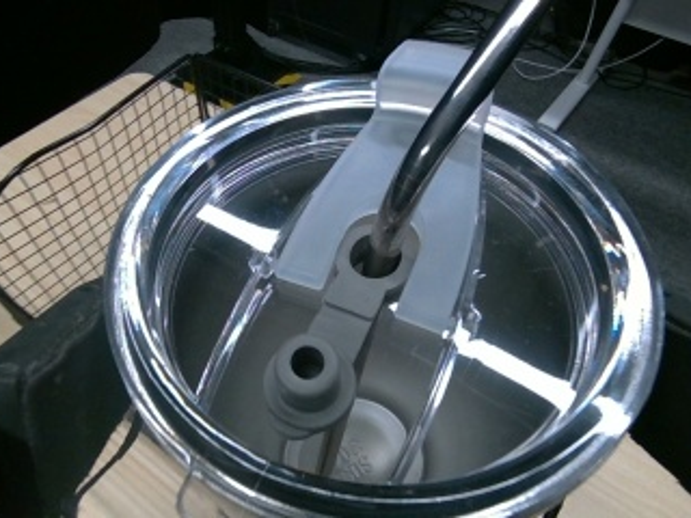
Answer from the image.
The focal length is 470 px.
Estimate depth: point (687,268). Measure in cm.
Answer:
129.7 cm.
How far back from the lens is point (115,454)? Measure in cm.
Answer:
31.7 cm.
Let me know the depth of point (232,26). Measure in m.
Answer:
1.523 m.
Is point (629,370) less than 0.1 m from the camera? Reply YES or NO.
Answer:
YES.
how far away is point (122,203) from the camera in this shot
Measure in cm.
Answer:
45.9 cm.
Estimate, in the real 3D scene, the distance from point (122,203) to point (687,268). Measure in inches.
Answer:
55.7 in.
